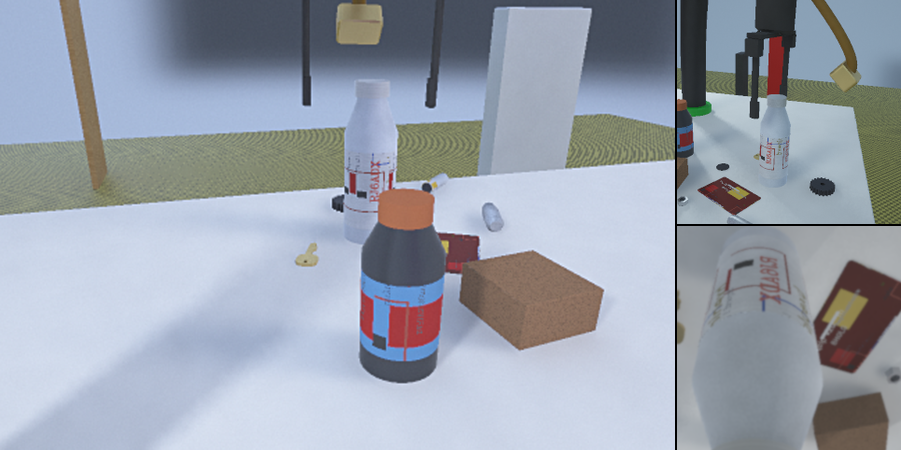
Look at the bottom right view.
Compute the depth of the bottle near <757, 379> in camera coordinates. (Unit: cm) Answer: 9.5 centimetres
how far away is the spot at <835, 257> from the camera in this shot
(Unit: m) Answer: 0.195 metres
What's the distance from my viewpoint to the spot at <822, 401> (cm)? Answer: 28.1 centimetres
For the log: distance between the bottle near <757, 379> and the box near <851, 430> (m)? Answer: 0.184 metres
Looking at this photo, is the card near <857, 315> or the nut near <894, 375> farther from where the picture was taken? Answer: The nut
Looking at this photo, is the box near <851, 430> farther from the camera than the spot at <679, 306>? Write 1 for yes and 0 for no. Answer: 1
